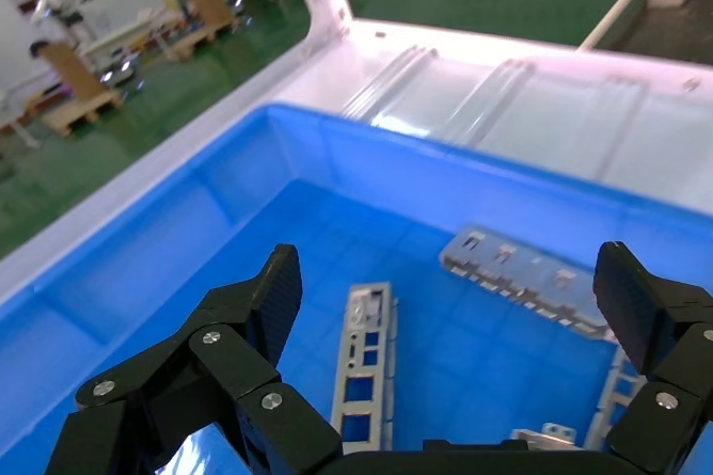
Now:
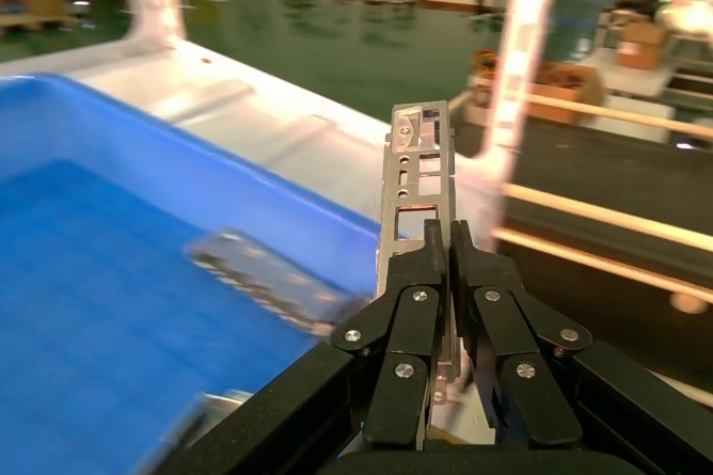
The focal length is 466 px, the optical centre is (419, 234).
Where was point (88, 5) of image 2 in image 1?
[243, 2]
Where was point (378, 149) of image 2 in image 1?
[589, 85]
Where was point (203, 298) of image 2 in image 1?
[468, 309]
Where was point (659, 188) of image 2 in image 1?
out of view
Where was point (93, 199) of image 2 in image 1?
[334, 216]
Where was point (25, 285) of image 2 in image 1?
[310, 318]
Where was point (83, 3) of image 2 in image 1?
[240, 1]
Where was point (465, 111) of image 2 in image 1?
out of view
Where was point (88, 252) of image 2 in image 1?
[348, 274]
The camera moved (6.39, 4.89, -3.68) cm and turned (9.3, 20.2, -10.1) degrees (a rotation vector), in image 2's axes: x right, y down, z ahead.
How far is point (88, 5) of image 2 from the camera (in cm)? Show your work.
In image 1: (243, 2)
Lens distortion: small
Corrected for the turn = (243, 2) rotated by (-9.3, -20.2, 10.1) degrees = (89, 9)
Disparity in y = 9 - 5 = 4 px, too small to triangulate
Depth ≈ 402.9 cm
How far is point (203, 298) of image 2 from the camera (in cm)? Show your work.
In image 1: (468, 309)
Lens distortion: small
Corrected for the turn = (468, 309) rotated by (-9.3, -20.2, 10.1) degrees = (278, 386)
Disparity in y = 386 - 298 = 88 px
Pixels from centre = 386 - 234 = 152 px
Depth = (focal length · move down - pixels from centre · move ahead) / disparity = (466 · 4.89 - 152 · (-3.68)) / 88 = (2278.74 - (-559.36)) / 88 = 2838.1 / 88 = 32.3 cm
